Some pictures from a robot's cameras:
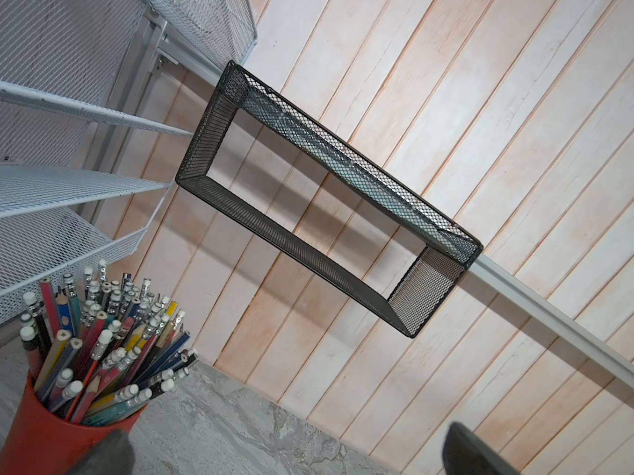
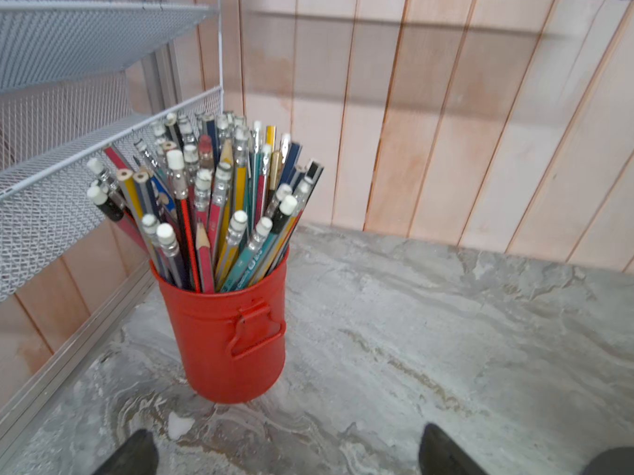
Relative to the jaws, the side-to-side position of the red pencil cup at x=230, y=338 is 4 cm left.
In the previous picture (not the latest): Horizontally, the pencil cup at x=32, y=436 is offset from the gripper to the left.
